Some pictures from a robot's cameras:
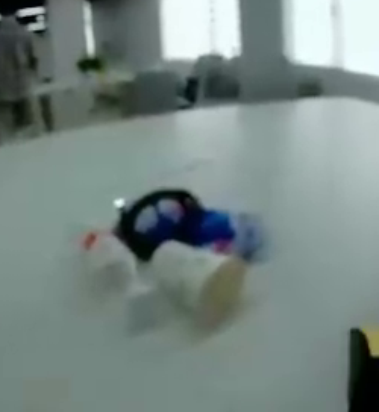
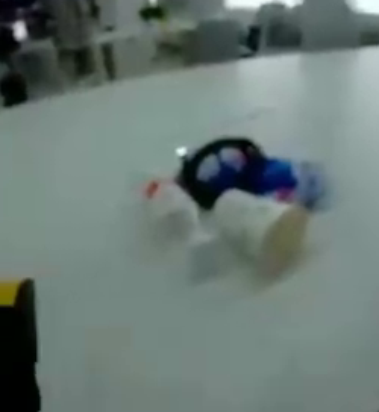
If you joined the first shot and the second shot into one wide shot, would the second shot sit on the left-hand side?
yes

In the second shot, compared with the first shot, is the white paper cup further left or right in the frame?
right

